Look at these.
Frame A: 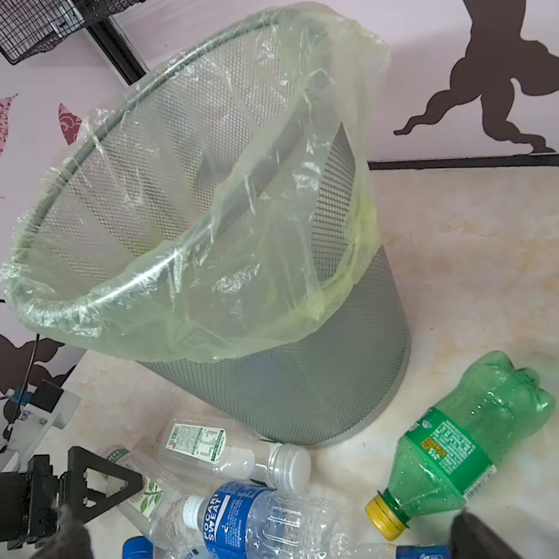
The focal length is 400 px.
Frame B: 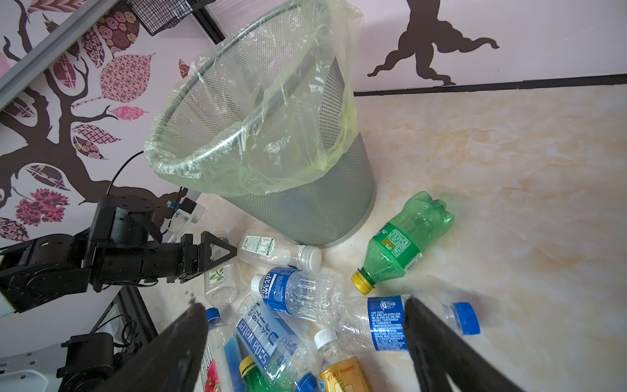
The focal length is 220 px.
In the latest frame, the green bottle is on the right.
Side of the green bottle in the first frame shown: right.
